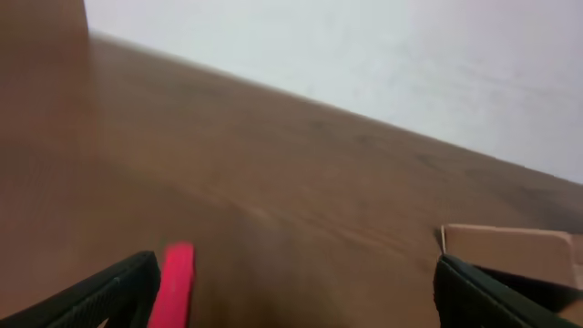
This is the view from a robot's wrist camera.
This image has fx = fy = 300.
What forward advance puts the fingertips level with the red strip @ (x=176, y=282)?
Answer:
0.097 m
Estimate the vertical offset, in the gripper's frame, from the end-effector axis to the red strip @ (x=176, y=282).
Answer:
0.115 m down
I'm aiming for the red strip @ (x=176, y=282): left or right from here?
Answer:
Left
